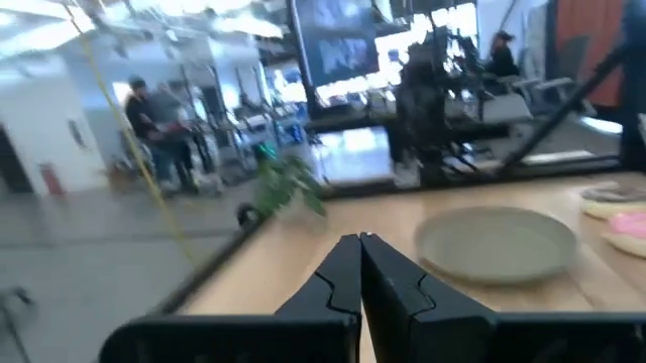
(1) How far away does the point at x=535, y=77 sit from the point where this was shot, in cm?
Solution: 288.5 centimeters
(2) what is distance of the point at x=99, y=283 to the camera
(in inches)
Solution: 85.1 inches
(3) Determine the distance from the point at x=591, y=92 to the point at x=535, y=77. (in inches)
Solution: 109.5 inches
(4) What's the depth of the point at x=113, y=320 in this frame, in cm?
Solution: 173.1 centimeters
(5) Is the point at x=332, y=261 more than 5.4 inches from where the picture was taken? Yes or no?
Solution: no
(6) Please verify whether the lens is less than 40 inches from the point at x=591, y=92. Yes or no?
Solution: yes
